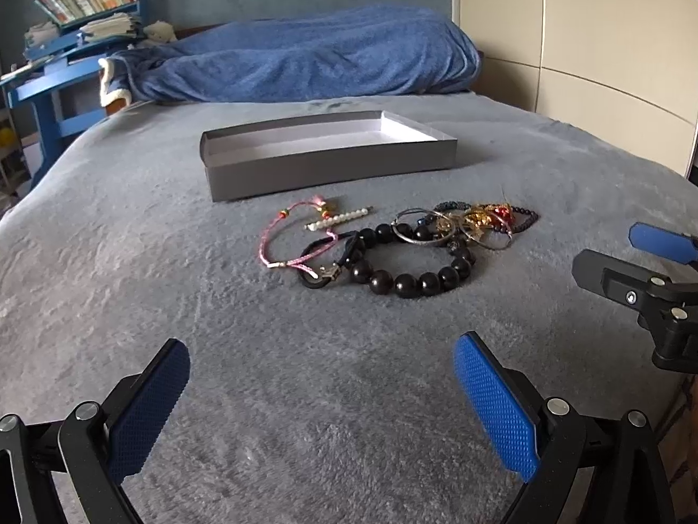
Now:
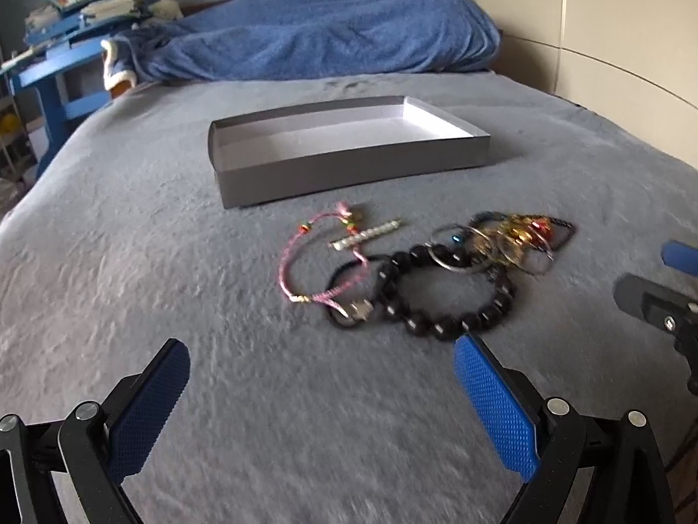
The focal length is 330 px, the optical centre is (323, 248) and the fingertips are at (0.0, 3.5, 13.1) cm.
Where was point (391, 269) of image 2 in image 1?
[357, 241]
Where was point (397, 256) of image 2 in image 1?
[364, 233]
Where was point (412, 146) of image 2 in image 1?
[385, 147]
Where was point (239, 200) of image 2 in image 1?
[227, 195]
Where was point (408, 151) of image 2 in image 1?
[381, 151]
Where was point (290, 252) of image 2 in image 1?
[269, 233]
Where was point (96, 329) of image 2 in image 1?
[92, 295]
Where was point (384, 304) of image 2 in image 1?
[350, 269]
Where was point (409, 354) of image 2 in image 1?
[373, 307]
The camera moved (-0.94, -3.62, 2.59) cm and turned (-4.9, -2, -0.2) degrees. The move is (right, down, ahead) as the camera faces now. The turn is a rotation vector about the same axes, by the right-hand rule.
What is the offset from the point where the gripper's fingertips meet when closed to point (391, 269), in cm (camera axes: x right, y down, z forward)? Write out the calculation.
In image 1: (357, 241)
Lens distortion: small
With the camera's turn undone = (357, 241) rotated by (4.9, 2, 0.2) degrees = (369, 213)
Disparity in y = 213 - 269 = -56 px
Pixels from centre = 213 - 248 = -35 px
Depth = (focal length * move down - pixels from centre * move ahead) / disparity = (330 * (-3.62) - (-35) * 2.59) / (-56) = (-1194.6 - (-90.65)) / (-56) = -1103.95 / (-56) = 19.7 cm
Right of the camera = (x - centre x) * depth / focal length = (391 - 323) * 19.7 / 330 = 4.1 cm
Down from the camera = (y - centre y) * depth / focal length = (269 - 248) * 19.7 / 330 = 1.3 cm
From the fingertips = (right, down, depth) - fingertips = (4.1, 1.3, 19.7) - (0.0, 3.5, 13.1) = (4.1, -2.2, 6.6) cm
If I closed now, would that point be between the fingertips? no
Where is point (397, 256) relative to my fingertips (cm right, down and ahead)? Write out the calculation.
In image 1: (364, 233)
Lens distortion: small
With the camera's turn undone = (364, 233) rotated by (4.9, 2, 0.2) degrees = (376, 205)
Disparity in y = 205 - 256 = -51 px
Pixels from centre = 205 - 248 = -43 px
Depth = (focal length * move down - pixels from centre * move ahead) / disparity = (330 * (-3.62) - (-43) * 2.59) / (-51) = (-1194.6 - (-111.37)) / (-51) = -1083.23 / (-51) = 21.2 cm
Right of the camera ~ 4.9 cm
Down from the camera ~ 0.6 cm
From the fingertips = (right, down, depth) - fingertips = (4.9, 0.6, 21.2) - (0.0, 3.5, 13.1) = (4.9, -2.9, 8.1) cm
If I closed now, would that point be between the fingertips? no
